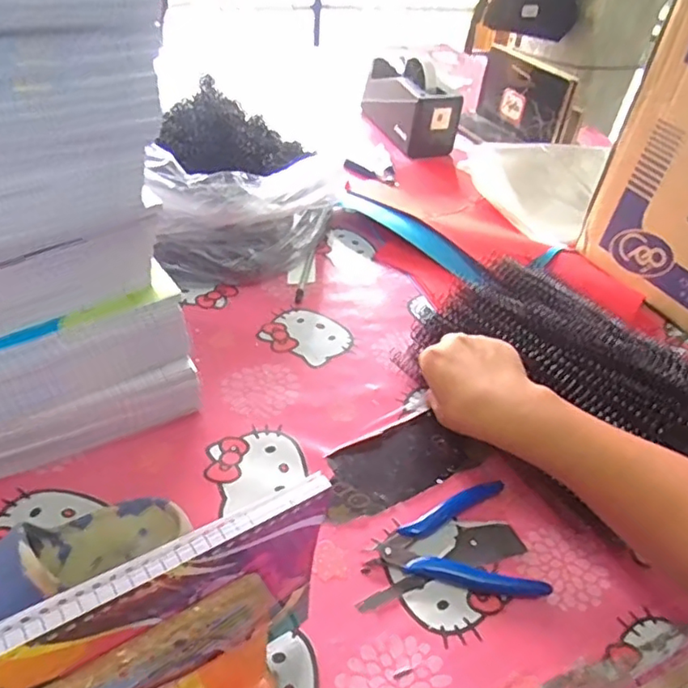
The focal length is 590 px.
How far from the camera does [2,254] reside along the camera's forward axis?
13.69 inches

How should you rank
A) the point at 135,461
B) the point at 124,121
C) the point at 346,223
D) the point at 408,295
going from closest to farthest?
the point at 124,121 → the point at 135,461 → the point at 408,295 → the point at 346,223

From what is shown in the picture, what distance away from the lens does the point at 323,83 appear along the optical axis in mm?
1886

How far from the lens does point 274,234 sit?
0.621 metres

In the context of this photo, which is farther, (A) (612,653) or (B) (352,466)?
(B) (352,466)

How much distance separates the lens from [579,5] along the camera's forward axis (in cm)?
185.3

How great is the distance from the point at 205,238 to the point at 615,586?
462 mm

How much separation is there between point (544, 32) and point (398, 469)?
193.5 cm

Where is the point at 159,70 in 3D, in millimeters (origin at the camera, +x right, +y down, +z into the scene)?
(-549, -817, 1757)

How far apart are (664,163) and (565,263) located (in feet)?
0.457

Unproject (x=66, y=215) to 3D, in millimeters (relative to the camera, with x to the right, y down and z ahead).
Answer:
(-167, -77, 354)

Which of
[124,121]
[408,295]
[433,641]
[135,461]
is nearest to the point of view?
[124,121]

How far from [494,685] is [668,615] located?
136 millimetres

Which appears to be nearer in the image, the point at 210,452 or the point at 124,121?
the point at 124,121

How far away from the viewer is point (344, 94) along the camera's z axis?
1.971 metres

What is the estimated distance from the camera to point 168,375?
443 millimetres

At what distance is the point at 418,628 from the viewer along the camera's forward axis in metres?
0.374

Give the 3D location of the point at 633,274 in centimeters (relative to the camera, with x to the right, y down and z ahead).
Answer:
(32.7, -7.8, 66.6)

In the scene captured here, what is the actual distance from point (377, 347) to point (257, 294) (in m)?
0.140

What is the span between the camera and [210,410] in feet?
1.616

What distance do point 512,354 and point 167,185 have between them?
341 millimetres

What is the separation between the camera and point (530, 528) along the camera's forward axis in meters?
0.435

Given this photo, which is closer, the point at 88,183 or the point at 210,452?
the point at 88,183
